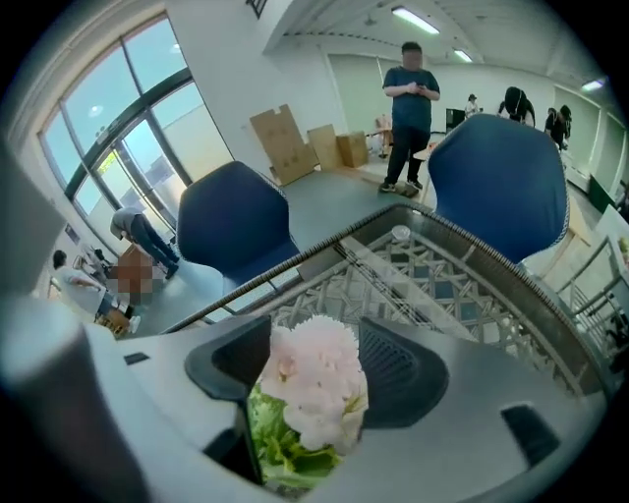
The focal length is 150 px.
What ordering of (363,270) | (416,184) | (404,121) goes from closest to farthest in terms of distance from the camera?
(363,270)
(404,121)
(416,184)

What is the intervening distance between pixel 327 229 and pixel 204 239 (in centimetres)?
112.8

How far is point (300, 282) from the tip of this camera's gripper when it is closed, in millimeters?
144

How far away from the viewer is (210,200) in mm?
480

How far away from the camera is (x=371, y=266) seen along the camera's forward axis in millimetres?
232

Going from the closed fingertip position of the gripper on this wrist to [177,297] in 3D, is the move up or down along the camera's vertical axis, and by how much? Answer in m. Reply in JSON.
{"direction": "down", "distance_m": 0.576}

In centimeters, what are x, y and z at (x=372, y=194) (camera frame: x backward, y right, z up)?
(-175.9, 75.3, 70.0)

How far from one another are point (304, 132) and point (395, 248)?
3.258 metres

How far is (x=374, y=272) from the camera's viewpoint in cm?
22.3

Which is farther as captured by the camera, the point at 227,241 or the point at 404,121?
the point at 404,121

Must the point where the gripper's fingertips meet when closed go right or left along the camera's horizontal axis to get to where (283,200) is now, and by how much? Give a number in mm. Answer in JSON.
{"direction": "left", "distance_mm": 102}

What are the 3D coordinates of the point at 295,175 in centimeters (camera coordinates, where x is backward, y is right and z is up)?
(-263.7, -34.4, 139.3)

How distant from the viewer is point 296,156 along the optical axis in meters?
2.455

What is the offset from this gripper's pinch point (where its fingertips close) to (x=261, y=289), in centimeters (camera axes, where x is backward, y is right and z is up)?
(-14.5, -8.4, -1.8)

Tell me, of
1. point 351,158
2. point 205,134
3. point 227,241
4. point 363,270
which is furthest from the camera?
point 351,158

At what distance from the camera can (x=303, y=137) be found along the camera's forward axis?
100.89 inches

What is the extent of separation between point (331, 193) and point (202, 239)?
5.967ft

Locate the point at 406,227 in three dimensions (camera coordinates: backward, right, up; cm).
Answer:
(-25.8, 17.8, 4.2)

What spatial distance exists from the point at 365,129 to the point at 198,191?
13.624 feet

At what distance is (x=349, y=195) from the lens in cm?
186.7

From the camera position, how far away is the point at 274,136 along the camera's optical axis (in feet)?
6.983

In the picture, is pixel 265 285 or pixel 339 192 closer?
pixel 265 285

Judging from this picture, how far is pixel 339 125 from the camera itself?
271.1 cm

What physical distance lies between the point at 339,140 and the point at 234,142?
2.113 metres

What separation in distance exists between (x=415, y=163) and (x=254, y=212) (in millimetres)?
2006

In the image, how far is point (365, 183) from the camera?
2.045m

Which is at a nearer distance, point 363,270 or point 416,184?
point 363,270
